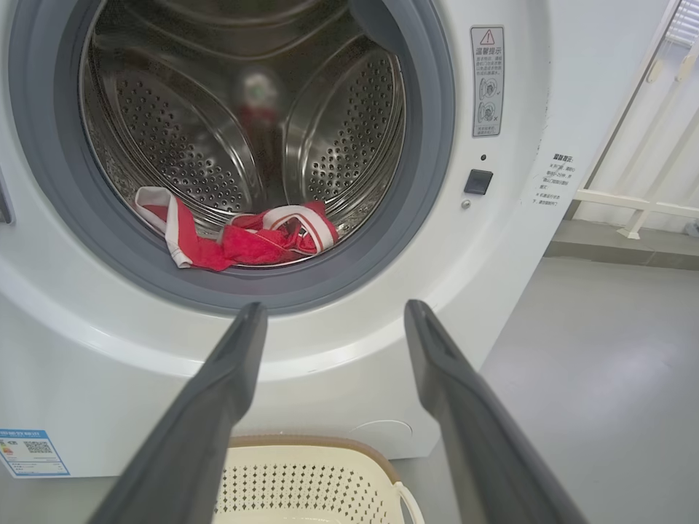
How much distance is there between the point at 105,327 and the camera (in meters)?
0.338

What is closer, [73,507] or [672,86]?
[73,507]

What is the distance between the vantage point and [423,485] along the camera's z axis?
1.824ft

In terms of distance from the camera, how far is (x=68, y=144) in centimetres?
26.9

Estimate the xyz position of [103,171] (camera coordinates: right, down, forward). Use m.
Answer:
(-0.230, -0.085, 0.323)

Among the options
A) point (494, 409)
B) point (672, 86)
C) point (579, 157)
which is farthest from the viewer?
point (672, 86)

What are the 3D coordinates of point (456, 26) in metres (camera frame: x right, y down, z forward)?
(0.078, -0.173, 0.268)

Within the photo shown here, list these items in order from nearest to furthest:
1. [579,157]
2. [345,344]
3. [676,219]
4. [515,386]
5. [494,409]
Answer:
[494,409]
[579,157]
[345,344]
[515,386]
[676,219]

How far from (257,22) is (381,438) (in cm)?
63.5

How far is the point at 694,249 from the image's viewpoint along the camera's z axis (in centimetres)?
159.0

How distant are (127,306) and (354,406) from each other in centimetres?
29.1

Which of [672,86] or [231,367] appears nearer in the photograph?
[231,367]

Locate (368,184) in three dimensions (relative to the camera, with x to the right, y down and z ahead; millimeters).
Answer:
(37, -145, 682)

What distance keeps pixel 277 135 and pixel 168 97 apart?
0.600ft

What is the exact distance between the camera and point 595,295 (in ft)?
4.022

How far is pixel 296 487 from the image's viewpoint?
462 millimetres

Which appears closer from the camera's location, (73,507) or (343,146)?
(73,507)

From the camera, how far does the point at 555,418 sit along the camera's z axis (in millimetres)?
731

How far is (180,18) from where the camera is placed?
0.505m

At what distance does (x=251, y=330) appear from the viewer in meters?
0.091

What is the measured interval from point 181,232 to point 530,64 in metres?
0.352

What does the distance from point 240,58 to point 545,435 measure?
870 mm

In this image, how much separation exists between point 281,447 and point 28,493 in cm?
36.0
